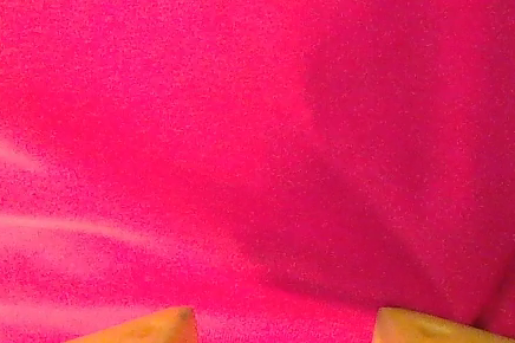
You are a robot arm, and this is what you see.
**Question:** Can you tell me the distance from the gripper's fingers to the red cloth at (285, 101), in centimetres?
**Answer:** 4.6 cm

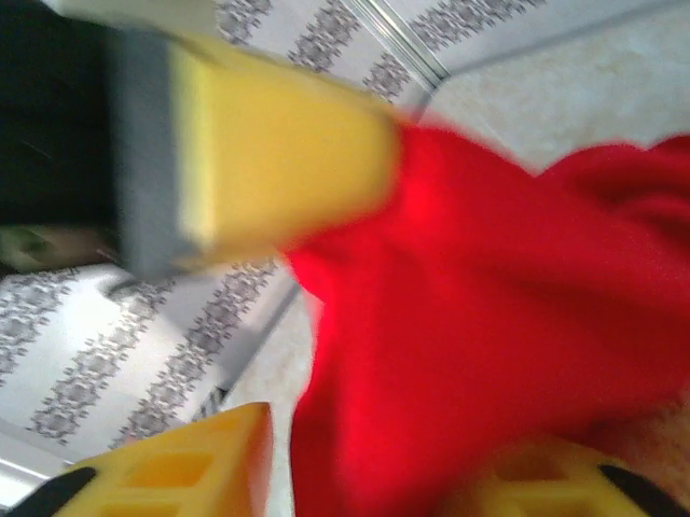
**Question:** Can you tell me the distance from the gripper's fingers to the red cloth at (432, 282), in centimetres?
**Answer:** 4.1 cm

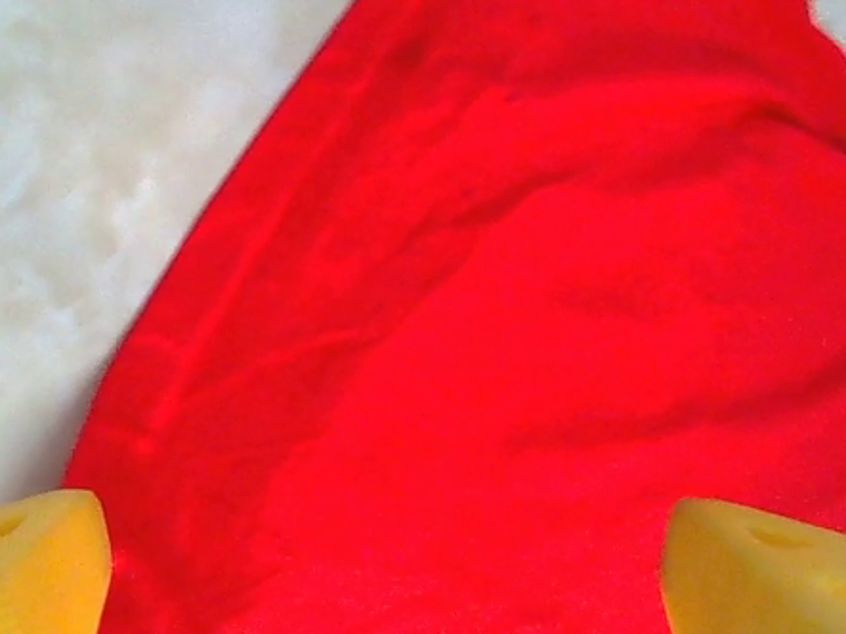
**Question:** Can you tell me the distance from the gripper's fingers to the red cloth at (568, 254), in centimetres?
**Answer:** 22.6 cm

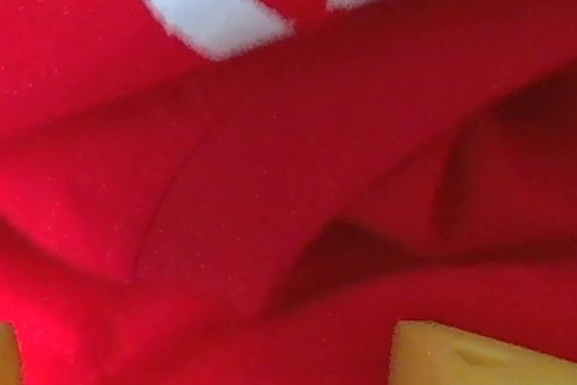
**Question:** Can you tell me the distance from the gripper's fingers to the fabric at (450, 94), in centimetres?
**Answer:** 4.8 cm

